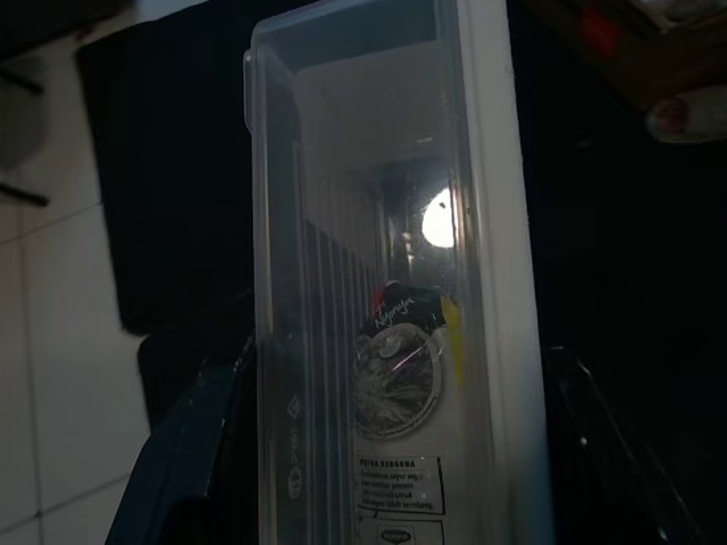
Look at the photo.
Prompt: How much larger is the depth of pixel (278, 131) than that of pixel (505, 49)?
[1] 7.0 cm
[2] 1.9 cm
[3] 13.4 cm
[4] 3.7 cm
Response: 4

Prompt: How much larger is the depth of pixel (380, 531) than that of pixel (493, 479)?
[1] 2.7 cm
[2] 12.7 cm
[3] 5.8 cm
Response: 1

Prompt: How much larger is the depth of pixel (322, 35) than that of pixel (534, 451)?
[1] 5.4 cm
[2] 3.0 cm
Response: 1

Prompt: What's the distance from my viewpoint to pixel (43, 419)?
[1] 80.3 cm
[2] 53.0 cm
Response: 1

